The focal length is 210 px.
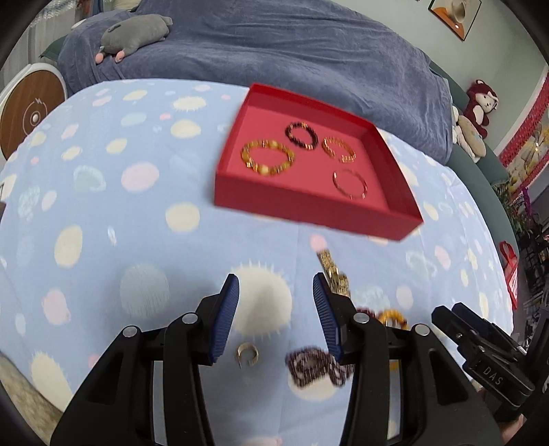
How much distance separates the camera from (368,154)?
354mm

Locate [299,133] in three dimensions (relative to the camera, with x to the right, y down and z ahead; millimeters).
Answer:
(41, -148, 326)

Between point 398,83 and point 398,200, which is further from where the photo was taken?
point 398,83

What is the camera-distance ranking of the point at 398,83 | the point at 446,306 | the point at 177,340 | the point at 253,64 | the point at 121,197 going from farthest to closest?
the point at 398,83
the point at 253,64
the point at 446,306
the point at 121,197
the point at 177,340

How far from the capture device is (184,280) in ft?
0.52

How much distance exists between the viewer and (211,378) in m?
0.12

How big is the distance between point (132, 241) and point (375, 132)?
0.41 metres

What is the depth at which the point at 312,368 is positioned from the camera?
0.470ft

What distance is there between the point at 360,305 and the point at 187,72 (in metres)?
0.92

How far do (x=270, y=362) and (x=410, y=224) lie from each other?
0.688 ft

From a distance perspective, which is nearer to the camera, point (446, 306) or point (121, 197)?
point (121, 197)

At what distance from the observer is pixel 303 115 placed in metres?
0.35

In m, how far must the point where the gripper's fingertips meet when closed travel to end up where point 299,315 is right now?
0.06

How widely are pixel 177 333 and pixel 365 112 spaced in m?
1.01

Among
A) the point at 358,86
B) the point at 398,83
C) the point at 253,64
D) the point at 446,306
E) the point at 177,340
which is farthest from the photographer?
the point at 398,83

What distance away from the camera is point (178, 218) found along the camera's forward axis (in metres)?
0.19

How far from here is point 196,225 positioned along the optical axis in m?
0.19

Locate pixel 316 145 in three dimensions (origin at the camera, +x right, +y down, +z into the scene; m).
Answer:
(0.067, -0.124, 0.316)

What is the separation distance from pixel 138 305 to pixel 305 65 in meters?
1.06

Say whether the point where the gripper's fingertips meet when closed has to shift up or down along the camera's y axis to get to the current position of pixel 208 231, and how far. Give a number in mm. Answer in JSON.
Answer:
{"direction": "up", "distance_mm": 27}

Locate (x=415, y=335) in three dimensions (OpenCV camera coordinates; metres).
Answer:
(0.056, 0.045, 0.062)

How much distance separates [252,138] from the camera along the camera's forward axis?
0.28 meters

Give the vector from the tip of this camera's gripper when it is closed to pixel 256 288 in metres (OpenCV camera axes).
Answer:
(-0.016, 0.020, 0.042)

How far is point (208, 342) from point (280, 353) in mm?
103

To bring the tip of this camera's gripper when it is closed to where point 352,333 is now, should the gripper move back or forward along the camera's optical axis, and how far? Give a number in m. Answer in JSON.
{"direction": "back", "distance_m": 0.059}

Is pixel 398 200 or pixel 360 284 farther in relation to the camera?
pixel 398 200

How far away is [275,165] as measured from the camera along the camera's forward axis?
26.3 cm
